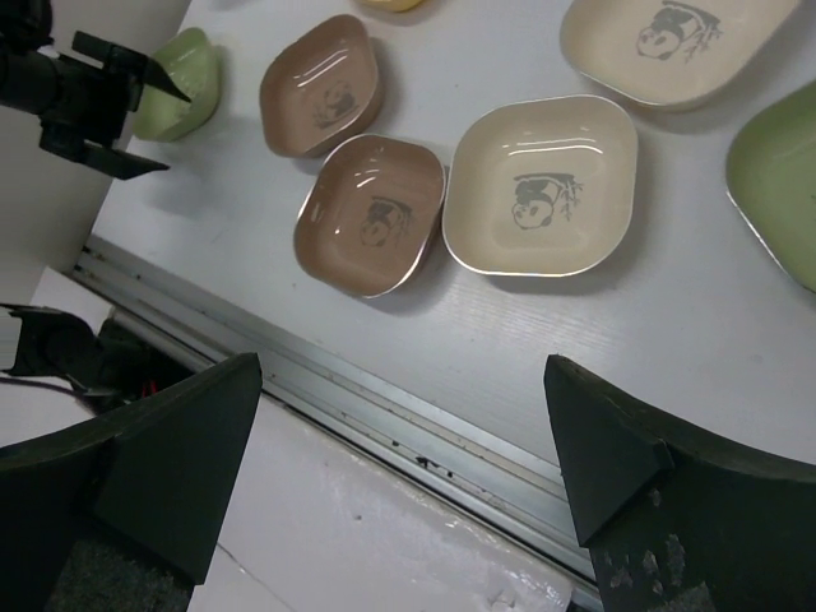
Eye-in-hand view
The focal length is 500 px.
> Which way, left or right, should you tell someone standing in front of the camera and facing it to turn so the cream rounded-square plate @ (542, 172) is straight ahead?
left
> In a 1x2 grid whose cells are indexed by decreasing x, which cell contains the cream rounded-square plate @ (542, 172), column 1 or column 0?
column 0
